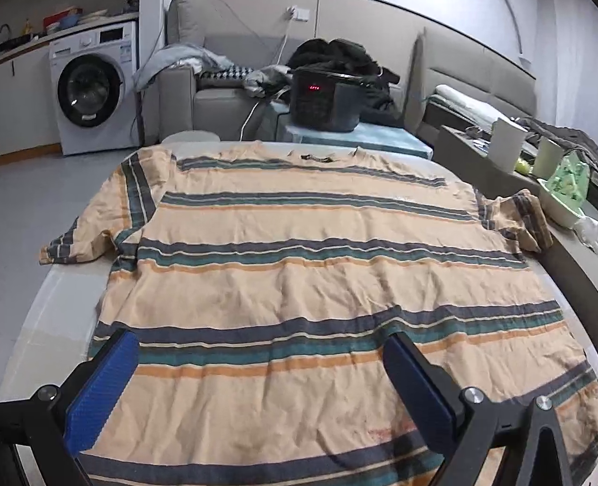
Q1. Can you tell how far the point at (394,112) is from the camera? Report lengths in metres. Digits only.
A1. 1.45

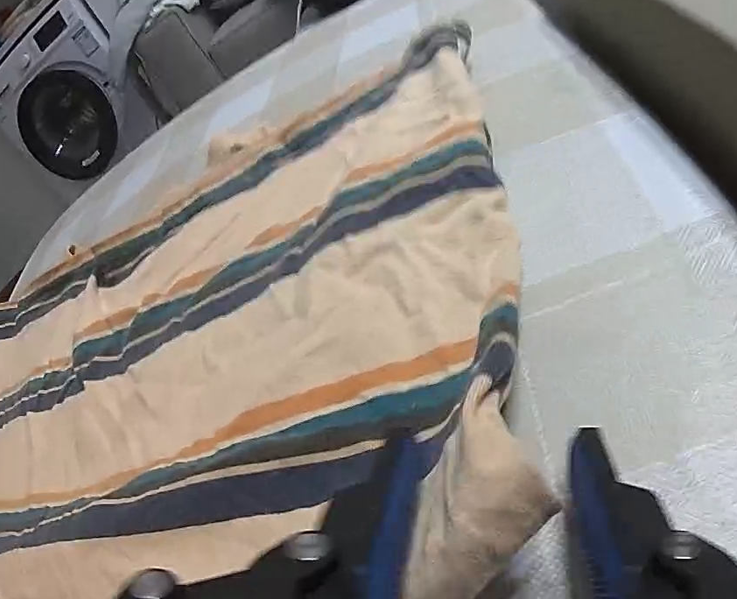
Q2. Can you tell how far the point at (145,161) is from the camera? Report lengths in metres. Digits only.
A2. 0.56

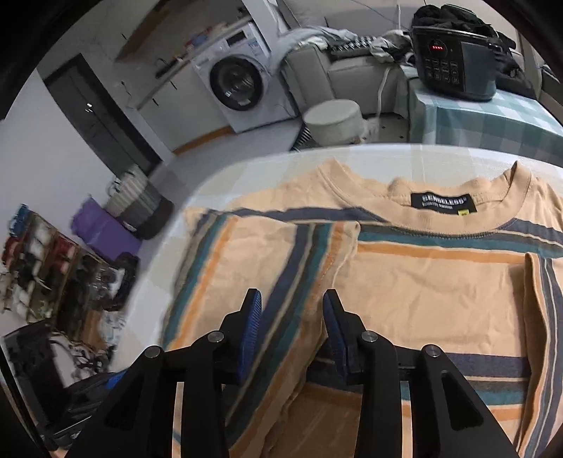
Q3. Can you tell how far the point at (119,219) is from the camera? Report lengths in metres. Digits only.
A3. 1.17

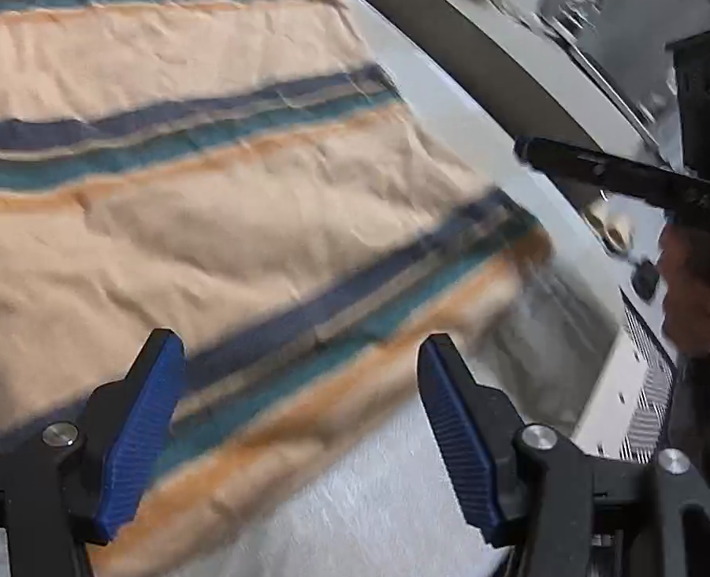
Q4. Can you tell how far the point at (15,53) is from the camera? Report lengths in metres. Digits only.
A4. 0.16

